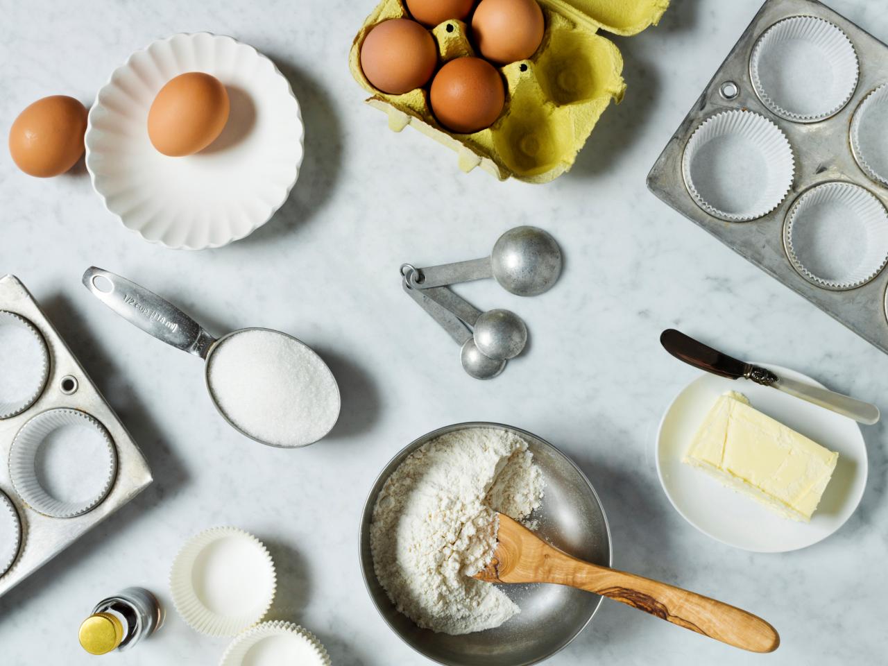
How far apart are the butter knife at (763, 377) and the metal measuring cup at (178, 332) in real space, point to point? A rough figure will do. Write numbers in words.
Thirty-nine centimetres.

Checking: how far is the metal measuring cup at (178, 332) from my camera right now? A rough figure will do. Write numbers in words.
Sixty-seven centimetres.

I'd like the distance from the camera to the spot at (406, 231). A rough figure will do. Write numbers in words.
Sixty-nine centimetres.

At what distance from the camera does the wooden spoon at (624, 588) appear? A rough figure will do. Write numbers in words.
Sixty-one centimetres.

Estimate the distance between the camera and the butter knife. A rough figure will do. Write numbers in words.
Sixty-five centimetres.

